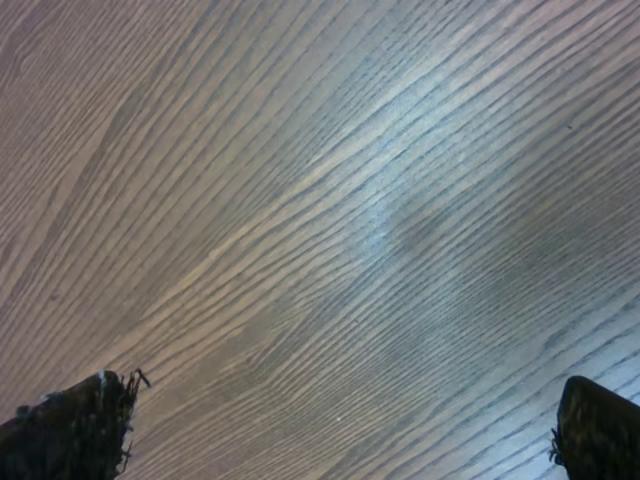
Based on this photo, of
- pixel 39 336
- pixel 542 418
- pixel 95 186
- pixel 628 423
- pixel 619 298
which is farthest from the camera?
pixel 39 336

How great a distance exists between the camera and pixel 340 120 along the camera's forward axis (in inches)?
10.09

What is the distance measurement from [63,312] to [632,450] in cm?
39.0

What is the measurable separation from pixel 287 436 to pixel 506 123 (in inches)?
9.81

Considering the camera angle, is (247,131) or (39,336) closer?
(247,131)

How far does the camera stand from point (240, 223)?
0.955ft

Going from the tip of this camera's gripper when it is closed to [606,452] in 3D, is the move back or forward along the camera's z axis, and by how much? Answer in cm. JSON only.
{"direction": "back", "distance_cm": 1.9}

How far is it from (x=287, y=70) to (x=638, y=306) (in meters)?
0.24

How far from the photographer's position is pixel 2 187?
1.182ft

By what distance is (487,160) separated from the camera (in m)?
0.23

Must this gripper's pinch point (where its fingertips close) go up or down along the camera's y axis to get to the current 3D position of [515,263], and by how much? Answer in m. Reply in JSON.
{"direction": "up", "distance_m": 0.021}

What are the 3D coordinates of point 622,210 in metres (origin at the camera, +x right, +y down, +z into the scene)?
(0.157, -0.016, 0.212)

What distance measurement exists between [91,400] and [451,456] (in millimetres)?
247

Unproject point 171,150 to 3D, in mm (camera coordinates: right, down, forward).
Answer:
(-100, -61, 300)

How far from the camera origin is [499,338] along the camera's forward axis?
24.5 cm

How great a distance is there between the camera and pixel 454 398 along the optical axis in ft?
0.85

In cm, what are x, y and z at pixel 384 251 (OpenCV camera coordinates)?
(3.9, 0.7, 26.0)

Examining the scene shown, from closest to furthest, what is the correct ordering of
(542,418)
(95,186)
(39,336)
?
1. (542,418)
2. (95,186)
3. (39,336)

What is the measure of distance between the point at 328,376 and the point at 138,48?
9.96 inches

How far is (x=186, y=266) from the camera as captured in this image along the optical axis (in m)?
0.31

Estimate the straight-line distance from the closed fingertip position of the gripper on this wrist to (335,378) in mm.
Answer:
199

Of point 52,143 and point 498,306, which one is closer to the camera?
point 498,306

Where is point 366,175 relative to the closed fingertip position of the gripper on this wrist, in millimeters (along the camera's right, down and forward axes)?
(21, -73, 162)

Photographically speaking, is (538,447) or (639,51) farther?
(538,447)

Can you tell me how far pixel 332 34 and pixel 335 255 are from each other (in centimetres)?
13.1

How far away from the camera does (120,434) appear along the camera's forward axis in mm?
93

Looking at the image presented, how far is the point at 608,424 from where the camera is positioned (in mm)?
75
